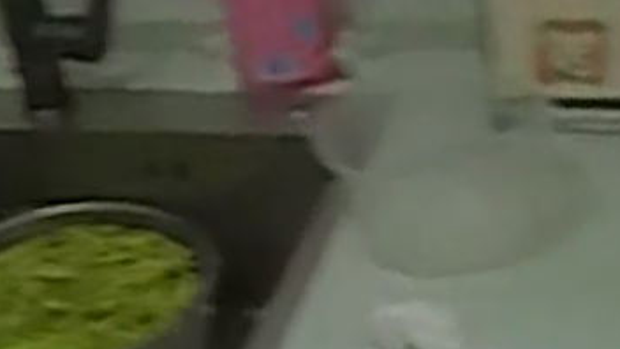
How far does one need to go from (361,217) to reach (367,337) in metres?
0.15

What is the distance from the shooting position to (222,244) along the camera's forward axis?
4.028ft

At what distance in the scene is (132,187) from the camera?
1.23 metres

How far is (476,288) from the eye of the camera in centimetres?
95.3

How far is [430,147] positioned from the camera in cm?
116.7

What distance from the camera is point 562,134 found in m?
1.10

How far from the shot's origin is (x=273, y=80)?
48.32 inches

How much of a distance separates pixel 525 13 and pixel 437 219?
168mm

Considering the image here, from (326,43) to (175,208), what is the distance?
0.664ft

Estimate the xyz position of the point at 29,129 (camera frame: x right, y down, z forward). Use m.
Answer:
(-0.251, -0.041, 1.301)

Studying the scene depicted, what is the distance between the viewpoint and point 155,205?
124.4cm

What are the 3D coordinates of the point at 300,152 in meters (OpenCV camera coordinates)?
(-0.007, -0.018, 1.141)

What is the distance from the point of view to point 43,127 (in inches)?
51.02

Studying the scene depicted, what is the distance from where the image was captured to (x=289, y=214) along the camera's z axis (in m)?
1.18

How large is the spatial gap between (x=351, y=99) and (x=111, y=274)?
0.835ft

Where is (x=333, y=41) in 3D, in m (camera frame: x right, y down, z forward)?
(0.022, -0.120, 1.273)
